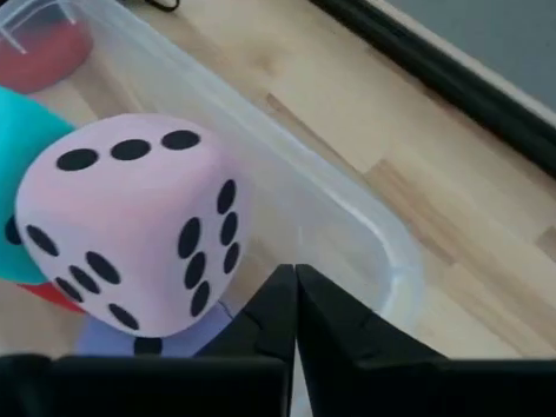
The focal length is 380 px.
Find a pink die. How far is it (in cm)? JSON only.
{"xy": [133, 218], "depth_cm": 13.9}
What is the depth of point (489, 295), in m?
0.261
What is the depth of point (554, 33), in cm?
32.0
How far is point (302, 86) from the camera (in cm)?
33.9
